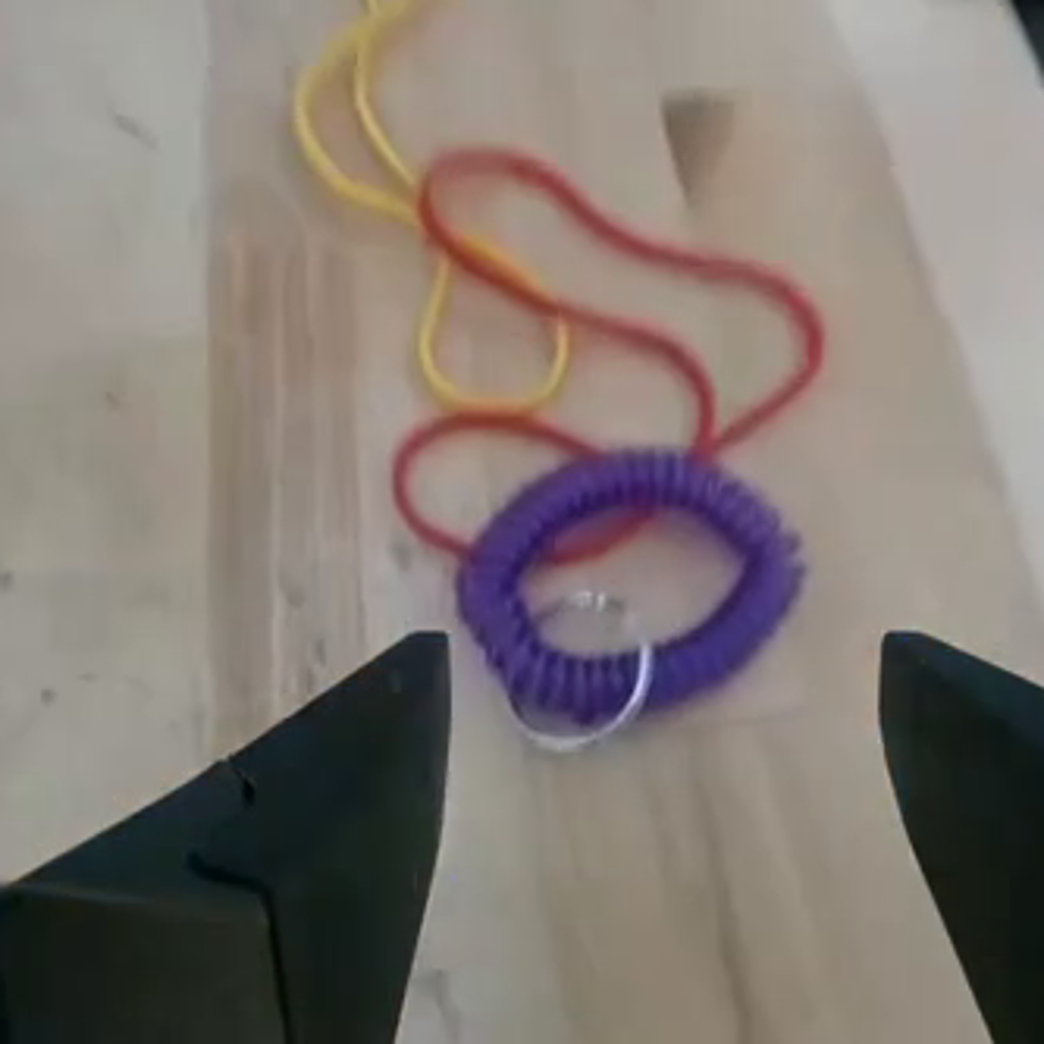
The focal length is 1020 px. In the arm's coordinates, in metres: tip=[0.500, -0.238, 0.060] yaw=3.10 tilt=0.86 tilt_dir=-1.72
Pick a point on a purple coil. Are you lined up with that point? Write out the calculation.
Purple coil: pixel (562, 681)
Where the gripper would land if lowered vertically: (589, 782)
Offset right in the image ≈ -0.005 m
Offset up in the image ≈ 0.013 m
Image right, in the arm's axes = (cos(yaw), sin(yaw)) = (cos(3.10), sin(3.10)) = (-0.999, 0.042)
Image up, in the arm's axes = (-sin(yaw), cos(yaw)) = (-0.042, -0.999)
Move = offset right × image right + offset up × image up = -0.005 × (-0.999, 0.042) + 0.013 × (-0.042, -0.999) = (0.004, -0.013) m
New position = tip + move = (0.500, -0.238) + (0.004, -0.013) = (0.504, -0.251) m
Length of the move = √(0.004² + (-0.013)²) = 0.014 m
Lined up (within 0.02 m)? 0.014 < 0.02, so yes
